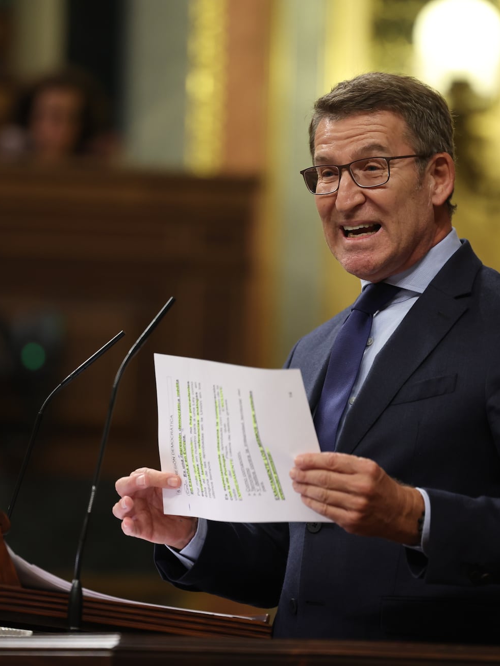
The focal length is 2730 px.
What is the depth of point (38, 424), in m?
3.727
